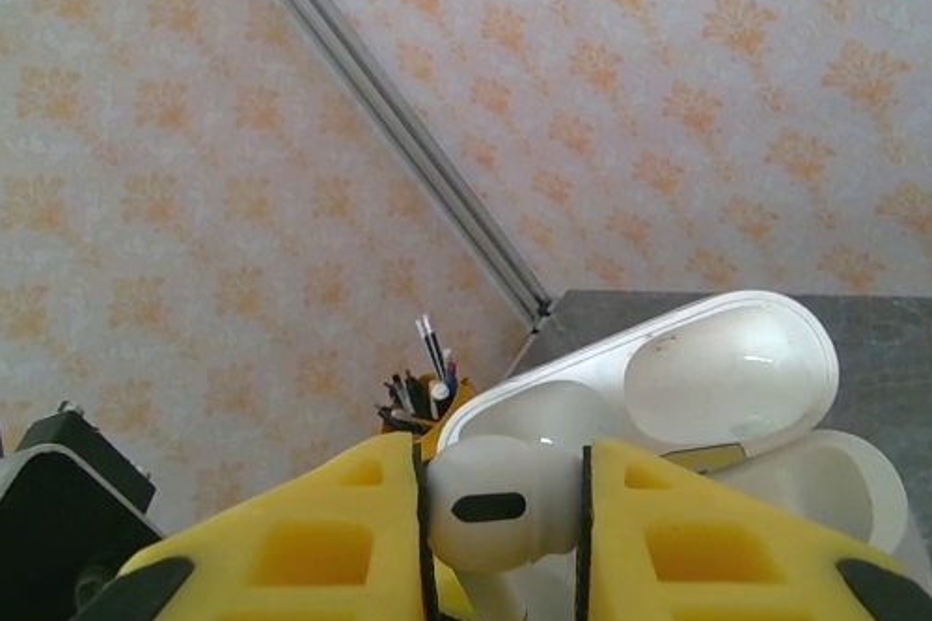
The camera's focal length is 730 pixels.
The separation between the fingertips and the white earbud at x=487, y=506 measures 0.013 m.
